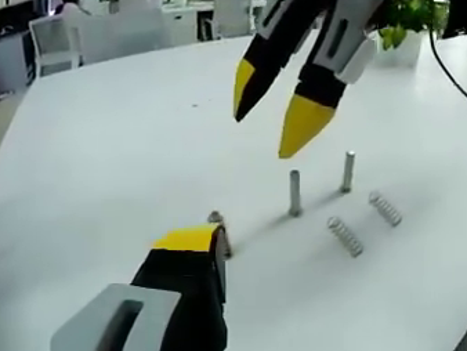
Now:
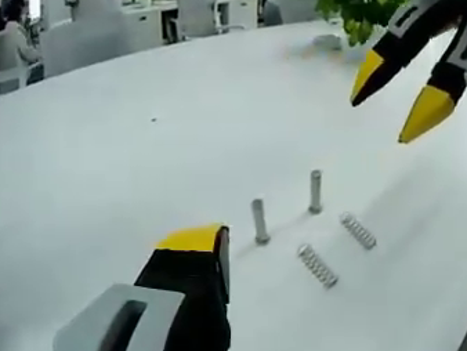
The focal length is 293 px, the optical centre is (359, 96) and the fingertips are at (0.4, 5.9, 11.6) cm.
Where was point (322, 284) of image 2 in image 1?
[350, 255]
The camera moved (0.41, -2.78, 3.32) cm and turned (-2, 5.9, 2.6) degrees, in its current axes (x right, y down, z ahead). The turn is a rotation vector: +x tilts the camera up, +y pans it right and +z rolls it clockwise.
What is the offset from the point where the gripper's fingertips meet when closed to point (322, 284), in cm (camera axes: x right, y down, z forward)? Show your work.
In image 1: (350, 255)
Lens distortion: too large to triangulate
Depth by eye ≈ 23.3 cm
Right of the camera ≈ -3.5 cm
Down from the camera ≈ 17.7 cm
Offset = (right, down, depth) − fingertips = (-3.5, 17.7, 23.3) − (0.4, 5.9, 11.6) = (-3.9, 11.8, 11.7) cm
Between the fingers? no
